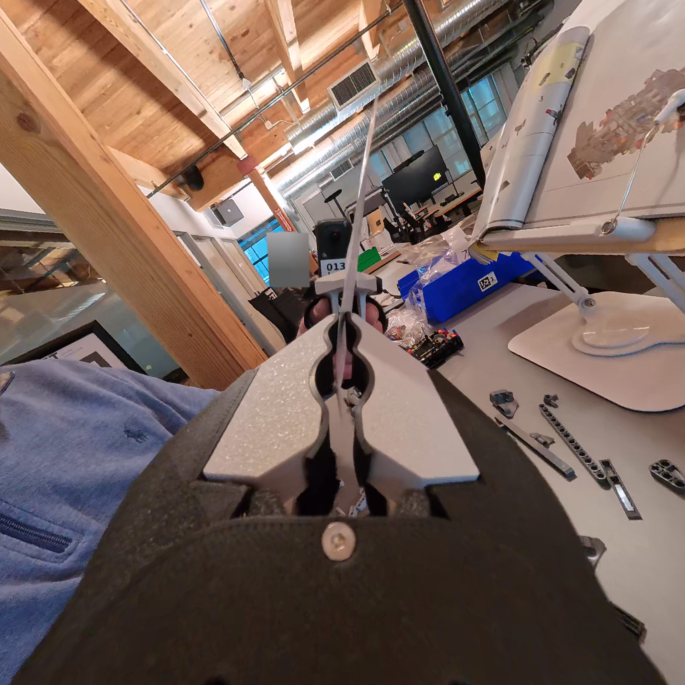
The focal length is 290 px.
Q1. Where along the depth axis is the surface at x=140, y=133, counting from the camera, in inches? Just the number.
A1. 139.2

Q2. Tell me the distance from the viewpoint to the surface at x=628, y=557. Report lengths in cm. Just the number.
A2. 19.7

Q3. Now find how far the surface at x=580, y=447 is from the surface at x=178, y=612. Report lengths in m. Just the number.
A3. 0.337

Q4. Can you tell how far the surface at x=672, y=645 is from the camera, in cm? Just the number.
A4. 16.0

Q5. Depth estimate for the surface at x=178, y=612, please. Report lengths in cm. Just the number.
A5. 4.1

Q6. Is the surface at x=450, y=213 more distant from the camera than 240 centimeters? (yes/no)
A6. yes

